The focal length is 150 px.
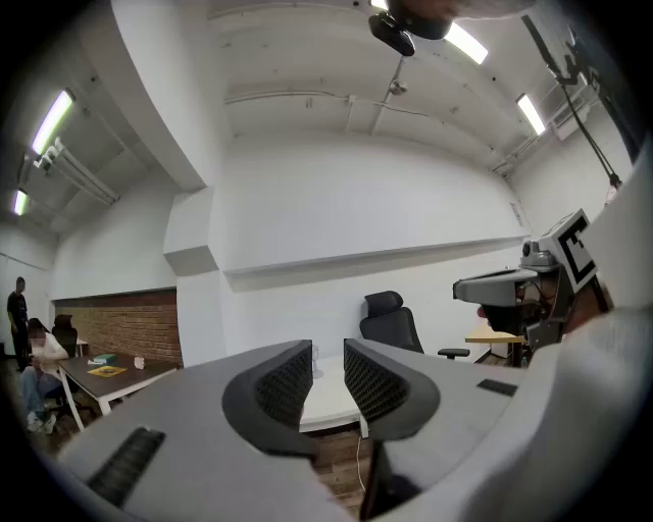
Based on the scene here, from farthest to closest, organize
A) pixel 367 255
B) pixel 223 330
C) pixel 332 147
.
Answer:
pixel 332 147, pixel 367 255, pixel 223 330

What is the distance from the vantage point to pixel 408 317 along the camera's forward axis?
1.138 m

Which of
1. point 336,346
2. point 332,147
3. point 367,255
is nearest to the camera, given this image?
point 336,346

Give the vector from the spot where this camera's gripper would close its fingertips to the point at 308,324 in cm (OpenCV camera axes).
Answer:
(-14.9, 44.9, 101.0)

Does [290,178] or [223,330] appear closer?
[223,330]

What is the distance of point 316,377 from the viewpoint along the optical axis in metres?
0.713

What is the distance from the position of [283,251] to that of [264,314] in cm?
51.2

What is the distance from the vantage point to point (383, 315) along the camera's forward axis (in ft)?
3.603

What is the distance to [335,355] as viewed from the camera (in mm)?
1069

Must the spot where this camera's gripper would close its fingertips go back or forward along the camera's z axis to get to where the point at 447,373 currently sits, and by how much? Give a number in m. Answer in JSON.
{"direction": "back", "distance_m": 0.062}

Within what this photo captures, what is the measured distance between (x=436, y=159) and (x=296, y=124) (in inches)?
79.91

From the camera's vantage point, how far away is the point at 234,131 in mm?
1373

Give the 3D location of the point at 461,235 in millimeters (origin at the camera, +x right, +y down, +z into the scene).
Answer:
(1504, -273, 1385)

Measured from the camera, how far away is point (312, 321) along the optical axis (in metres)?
1.131

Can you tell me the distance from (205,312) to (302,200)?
1.143 meters

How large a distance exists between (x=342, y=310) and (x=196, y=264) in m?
1.152

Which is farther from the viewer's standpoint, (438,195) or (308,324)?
(438,195)

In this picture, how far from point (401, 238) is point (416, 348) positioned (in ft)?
2.993

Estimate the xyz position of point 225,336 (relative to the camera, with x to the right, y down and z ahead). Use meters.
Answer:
(-0.681, 0.525, 0.863)

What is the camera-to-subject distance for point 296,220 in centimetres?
118.2

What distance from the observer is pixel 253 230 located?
1.117 m

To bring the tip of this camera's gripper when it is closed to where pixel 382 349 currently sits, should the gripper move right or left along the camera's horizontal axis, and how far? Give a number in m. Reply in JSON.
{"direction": "right", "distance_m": 0.025}

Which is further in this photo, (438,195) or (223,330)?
(438,195)

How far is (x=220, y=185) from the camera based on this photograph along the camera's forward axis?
1174mm

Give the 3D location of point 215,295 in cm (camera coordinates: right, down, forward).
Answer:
(-77.5, 25.0, 92.1)

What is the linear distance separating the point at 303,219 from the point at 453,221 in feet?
5.354

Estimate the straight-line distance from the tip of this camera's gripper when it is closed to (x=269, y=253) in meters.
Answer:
1.065
